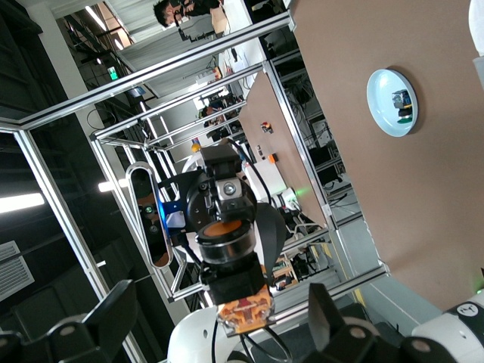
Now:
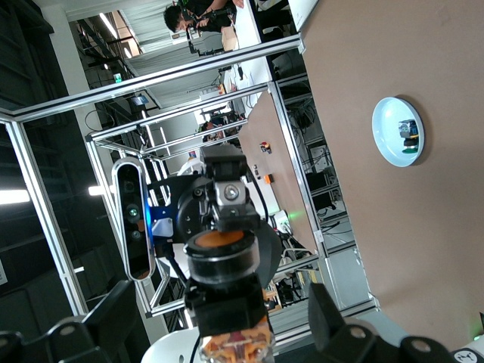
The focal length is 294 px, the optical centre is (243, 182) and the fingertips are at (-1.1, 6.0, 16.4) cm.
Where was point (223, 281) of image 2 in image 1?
[228, 260]
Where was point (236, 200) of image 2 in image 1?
[234, 194]
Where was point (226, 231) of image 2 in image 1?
[227, 221]
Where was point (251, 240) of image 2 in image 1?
[248, 226]
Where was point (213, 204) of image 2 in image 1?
[216, 199]
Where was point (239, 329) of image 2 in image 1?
[245, 296]
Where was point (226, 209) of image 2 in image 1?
[226, 203]
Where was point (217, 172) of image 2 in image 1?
[216, 171]
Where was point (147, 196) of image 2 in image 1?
[158, 193]
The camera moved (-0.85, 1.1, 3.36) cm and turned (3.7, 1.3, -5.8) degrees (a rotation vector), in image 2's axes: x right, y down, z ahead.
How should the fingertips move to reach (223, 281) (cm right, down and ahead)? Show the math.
In image 1: (228, 260)
Lens distortion: small
Without the rotation = (228, 260) rotated by (-3.7, -1.3, 5.8) degrees = (212, 279)
Disparity in x = 212 − 223 = -11 px
Pixels from centre = 212 − 243 = -31 px
Depth = (focal length × move right − pixels from centre × move ahead) / disparity = (294 × (-0.85) − (-31) × 3.36) / (-11) = (-249.9 − (-104.16)) / (-11) = -145.74 / (-11) = 13.2 cm
Right of the camera = (x − centre x) × depth / focal length = (223 − 243) × 13.2 / 294 = -0.9 cm
Down from the camera = (y − centre y) × depth / focal length = (281 − 182) × 13.2 / 294 = 4.4 cm
Offset = (right, down, depth) − fingertips = (-0.9, 4.4, 13.2) − (-1.1, 6.0, 16.4) = (0.2, -1.6, -3.2) cm
Would the fingertips close on that exact spot? no
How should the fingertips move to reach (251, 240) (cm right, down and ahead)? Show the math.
In image 1: (248, 226)
Lens distortion: small
Without the rotation = (248, 226) rotated by (-3.7, -1.3, 5.8) degrees = (236, 246)
Disparity in x = 236 − 251 = -15 px
Pixels from centre = 236 − 243 = -7 px
Depth = (focal length × move right − pixels from centre × move ahead) / disparity = (294 × (-0.85) − (-7) × 3.36) / (-15) = (-249.9 − (-23.52)) / (-15) = -226.38 / (-15) = 15.1 cm
Right of the camera = (x − centre x) × depth / focal length = (251 − 243) × 15.1 / 294 = 0.4 cm
Down from the camera = (y − centre y) × depth / focal length = (240 − 182) × 15.1 / 294 = 3.0 cm
Offset = (right, down, depth) − fingertips = (0.4, 3.0, 15.1) − (-1.1, 6.0, 16.4) = (1.5, -3.0, -1.3) cm
Would the fingertips close on that exact spot? no
